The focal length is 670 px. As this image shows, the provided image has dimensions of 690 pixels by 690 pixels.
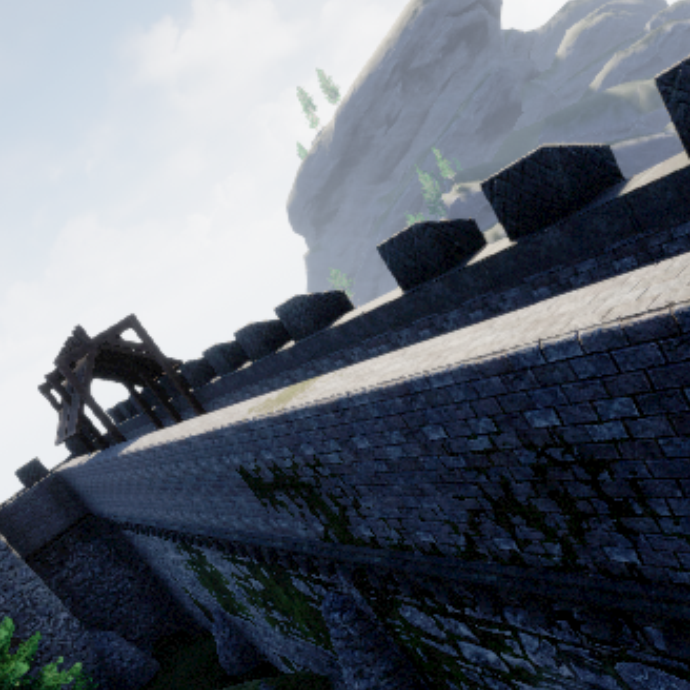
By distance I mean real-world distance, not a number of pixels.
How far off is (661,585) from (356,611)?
9016 millimetres

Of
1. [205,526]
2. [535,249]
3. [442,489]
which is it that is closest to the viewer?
[442,489]

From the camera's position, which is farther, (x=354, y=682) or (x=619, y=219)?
(x=354, y=682)

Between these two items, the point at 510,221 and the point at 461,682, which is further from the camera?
the point at 461,682

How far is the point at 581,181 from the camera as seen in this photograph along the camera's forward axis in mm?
9509

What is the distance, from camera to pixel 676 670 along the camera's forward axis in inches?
266

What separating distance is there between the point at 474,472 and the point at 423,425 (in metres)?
0.70

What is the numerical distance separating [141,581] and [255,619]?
14.9 metres

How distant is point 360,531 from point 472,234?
19.1 ft

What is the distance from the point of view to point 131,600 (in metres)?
34.3

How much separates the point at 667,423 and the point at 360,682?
1124 centimetres

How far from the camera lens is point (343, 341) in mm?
15066

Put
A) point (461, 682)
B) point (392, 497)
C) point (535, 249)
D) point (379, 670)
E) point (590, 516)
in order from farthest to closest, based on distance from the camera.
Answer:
point (379, 670) > point (461, 682) > point (535, 249) > point (392, 497) > point (590, 516)

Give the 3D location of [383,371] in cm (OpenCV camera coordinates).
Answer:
(45, 33, 752)

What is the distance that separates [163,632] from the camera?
34623 mm

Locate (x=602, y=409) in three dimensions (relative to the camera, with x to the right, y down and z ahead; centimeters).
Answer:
(193, 49, 492)

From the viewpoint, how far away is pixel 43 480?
33.2 metres

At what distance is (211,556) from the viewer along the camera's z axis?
21194 mm

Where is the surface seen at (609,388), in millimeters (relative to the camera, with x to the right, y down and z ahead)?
(1912, 327, 4769)

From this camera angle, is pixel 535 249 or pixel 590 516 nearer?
pixel 590 516

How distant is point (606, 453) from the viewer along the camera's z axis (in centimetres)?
512

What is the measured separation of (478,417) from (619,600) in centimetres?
232

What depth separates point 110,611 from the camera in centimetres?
3371
